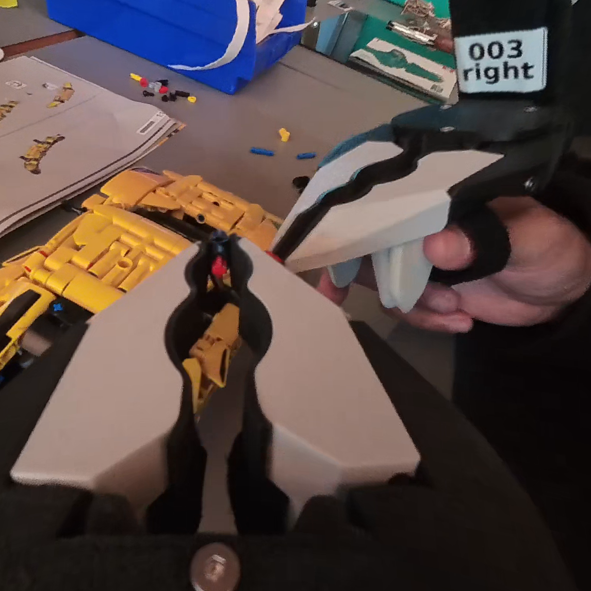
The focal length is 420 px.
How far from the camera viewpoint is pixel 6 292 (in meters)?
0.157

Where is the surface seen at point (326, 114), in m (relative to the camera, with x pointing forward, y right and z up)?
(0.532, 0.033, 0.231)

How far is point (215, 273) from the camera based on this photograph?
13.7cm

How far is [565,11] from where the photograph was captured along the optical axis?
0.643 ft

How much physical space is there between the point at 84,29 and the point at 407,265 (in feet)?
1.742

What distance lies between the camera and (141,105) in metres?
0.394

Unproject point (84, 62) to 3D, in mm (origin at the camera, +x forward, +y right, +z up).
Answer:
(423, -239, 264)

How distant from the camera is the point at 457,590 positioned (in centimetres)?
5.4

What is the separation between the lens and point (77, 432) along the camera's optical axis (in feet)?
0.215

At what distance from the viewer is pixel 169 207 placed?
0.246m

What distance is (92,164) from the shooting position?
306mm

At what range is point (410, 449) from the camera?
0.073 m

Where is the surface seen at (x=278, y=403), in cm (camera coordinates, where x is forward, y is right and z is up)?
(7.7, -0.4, -1.9)
